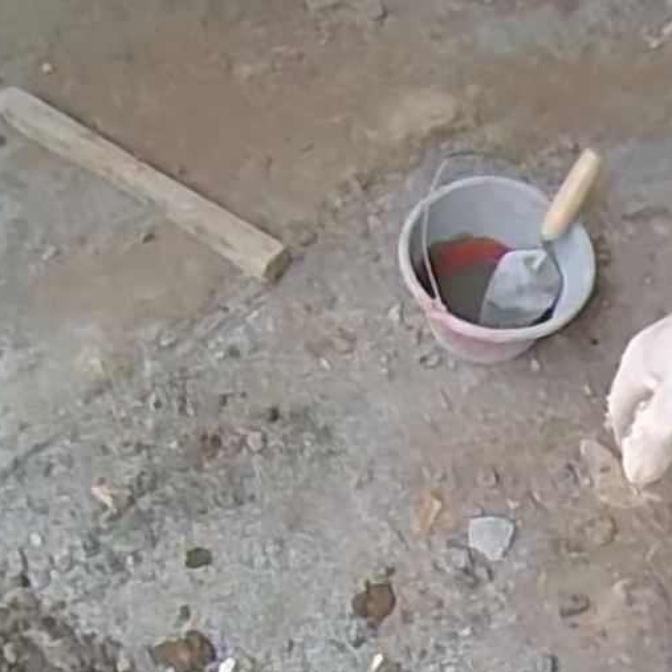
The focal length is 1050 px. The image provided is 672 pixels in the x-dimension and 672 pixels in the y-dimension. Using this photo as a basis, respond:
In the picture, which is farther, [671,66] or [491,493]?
[671,66]

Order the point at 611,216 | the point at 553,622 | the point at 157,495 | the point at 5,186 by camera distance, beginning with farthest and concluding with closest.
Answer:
the point at 5,186 > the point at 611,216 > the point at 157,495 > the point at 553,622

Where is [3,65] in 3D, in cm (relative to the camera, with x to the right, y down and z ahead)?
(-56.1, -45.6, 183.7)

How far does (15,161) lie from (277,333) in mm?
543

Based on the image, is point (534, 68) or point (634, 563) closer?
point (634, 563)

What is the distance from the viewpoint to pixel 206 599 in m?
1.296

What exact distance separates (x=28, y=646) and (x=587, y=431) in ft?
2.468

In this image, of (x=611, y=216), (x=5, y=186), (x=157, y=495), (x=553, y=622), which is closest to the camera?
(x=553, y=622)

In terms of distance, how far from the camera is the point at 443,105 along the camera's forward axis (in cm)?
162.7

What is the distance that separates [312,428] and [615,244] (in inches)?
20.14

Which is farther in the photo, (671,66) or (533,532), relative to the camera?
(671,66)

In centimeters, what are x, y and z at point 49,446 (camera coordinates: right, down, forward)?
(-37.9, 14.6, 141.1)

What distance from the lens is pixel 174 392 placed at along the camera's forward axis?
1.433 metres

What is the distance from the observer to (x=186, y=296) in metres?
1.500

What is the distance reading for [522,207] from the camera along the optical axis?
4.608ft

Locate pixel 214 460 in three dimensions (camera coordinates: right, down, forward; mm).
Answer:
(-160, 164, 1388)

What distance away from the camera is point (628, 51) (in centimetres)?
170.6

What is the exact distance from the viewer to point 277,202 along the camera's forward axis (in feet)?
5.143

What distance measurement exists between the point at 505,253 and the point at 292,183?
35.6 centimetres

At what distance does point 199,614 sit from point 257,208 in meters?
0.598

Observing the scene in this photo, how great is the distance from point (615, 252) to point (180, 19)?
0.843 meters

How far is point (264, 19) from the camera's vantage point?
181.6 cm

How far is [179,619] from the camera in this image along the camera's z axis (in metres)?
1.282
